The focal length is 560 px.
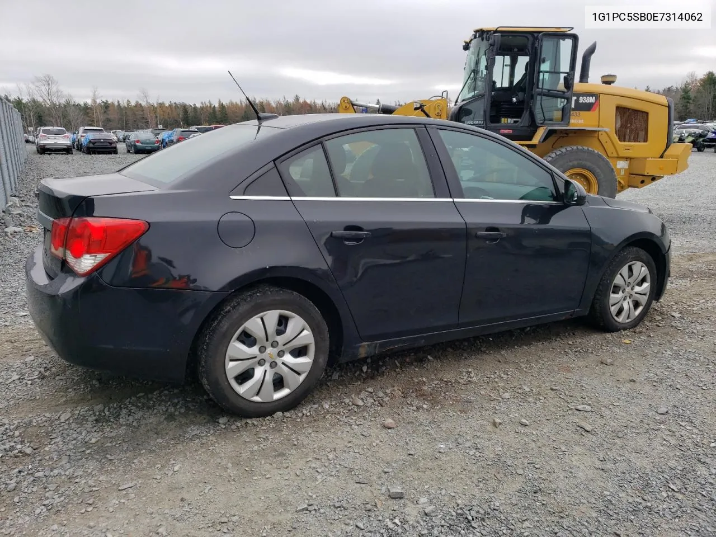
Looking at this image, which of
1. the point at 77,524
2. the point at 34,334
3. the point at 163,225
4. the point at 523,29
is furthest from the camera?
the point at 523,29

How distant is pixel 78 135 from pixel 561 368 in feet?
142

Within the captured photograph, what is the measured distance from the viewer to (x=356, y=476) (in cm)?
263

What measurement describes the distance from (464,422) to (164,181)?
210 centimetres

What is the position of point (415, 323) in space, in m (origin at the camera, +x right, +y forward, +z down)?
(0.35, 3.46, 0.34)

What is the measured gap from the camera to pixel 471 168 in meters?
3.70

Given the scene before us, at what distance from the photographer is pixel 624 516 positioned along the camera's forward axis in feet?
7.83

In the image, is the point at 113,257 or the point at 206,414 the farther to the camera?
the point at 206,414

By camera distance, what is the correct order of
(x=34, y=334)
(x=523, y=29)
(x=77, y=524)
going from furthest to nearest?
(x=523, y=29), (x=34, y=334), (x=77, y=524)

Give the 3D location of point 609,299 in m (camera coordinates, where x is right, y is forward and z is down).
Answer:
(1.93, 4.28, 0.24)

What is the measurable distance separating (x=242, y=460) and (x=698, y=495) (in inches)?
83.0

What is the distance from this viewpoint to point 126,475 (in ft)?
8.54

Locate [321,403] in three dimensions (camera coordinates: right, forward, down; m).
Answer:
(-0.21, 3.29, 0.80)

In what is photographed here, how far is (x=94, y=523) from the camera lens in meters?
2.30

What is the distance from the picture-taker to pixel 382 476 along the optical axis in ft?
8.63

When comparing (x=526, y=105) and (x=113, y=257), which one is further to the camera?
(x=526, y=105)

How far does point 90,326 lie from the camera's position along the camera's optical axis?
2.67 m

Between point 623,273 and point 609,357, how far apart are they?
2.37ft

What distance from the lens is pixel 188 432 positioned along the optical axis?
2953 mm

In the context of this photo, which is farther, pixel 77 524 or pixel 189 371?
pixel 189 371

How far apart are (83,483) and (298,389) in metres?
1.13

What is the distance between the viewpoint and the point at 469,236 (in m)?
3.47

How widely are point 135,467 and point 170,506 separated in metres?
0.37
